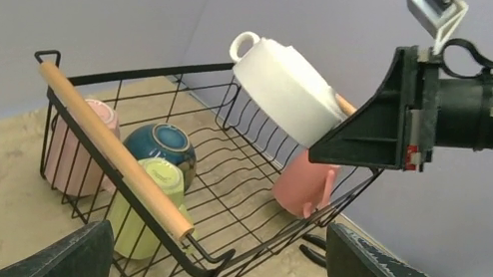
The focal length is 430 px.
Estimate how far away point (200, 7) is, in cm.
90.5
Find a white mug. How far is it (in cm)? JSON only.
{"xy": [284, 85], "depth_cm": 35.2}
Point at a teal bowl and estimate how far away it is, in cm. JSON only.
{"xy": [155, 139], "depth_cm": 61.4}
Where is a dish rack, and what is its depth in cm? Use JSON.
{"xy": [246, 229], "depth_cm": 69.3}
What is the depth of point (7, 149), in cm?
60.5
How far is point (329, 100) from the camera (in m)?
0.370
